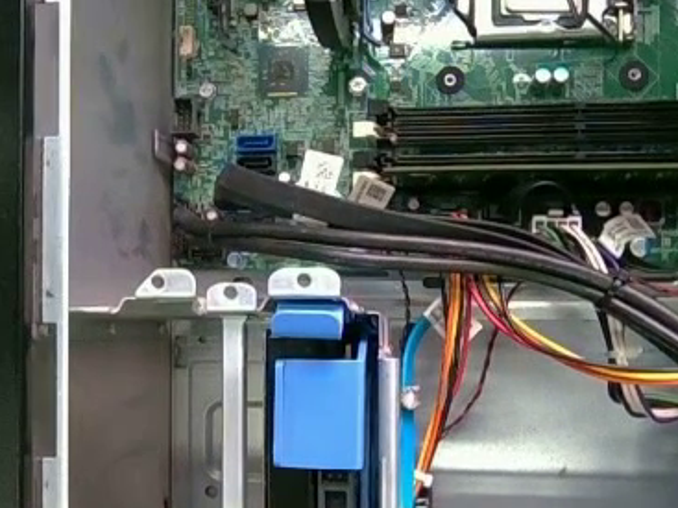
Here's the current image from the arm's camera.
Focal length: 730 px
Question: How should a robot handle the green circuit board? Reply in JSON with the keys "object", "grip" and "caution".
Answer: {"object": "green circuit board", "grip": "hold only by the edges, after unplugging the cables", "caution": "disconnect power and guard against static before touching it"}

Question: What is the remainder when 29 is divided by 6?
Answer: The remainder is 5

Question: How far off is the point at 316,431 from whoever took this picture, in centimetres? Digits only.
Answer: 17.0

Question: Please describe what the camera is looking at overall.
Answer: This is the inside of an opened desktop computer case, with a green circuit board across the top. Thick black cables and a bundle of colourful wires run across the middle and right. Below the board are bare metal panels and a bright blue plastic part.

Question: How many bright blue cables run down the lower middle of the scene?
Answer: There is one bright blue cable.

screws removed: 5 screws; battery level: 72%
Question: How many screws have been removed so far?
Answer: 5 screws

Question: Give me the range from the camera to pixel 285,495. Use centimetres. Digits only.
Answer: 17.3

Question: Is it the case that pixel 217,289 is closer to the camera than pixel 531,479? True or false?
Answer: true

